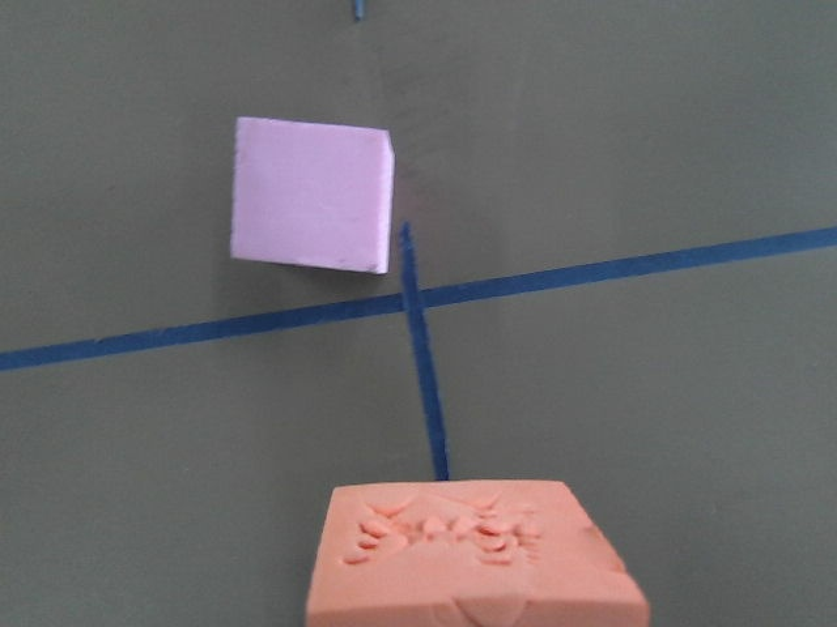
> Check whether the width of the pink block near 311,190 is under 10 cm.
Yep
